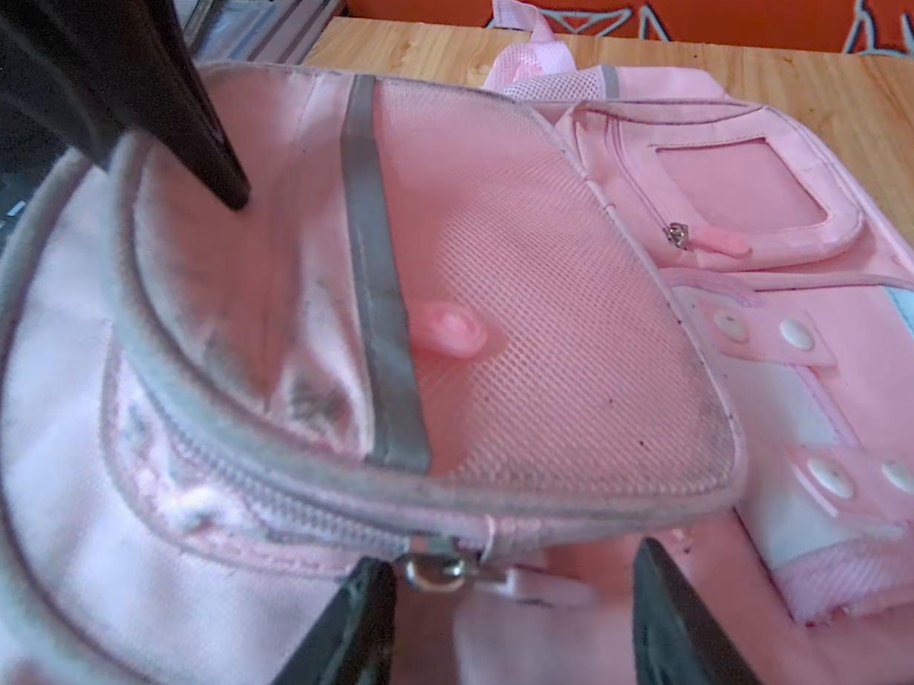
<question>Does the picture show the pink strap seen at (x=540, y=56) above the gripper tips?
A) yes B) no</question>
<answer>A)</answer>
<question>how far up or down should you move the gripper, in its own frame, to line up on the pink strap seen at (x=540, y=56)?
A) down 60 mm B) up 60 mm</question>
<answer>B)</answer>
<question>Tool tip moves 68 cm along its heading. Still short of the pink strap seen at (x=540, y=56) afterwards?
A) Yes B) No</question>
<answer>B)</answer>
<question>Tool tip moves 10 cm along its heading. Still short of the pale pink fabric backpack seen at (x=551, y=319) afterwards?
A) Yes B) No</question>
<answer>B)</answer>
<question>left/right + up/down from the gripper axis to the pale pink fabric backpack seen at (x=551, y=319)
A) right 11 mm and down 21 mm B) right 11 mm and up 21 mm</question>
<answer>B)</answer>
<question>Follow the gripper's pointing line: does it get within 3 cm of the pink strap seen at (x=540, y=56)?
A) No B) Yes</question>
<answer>A)</answer>
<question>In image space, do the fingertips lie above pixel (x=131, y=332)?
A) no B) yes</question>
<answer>A)</answer>
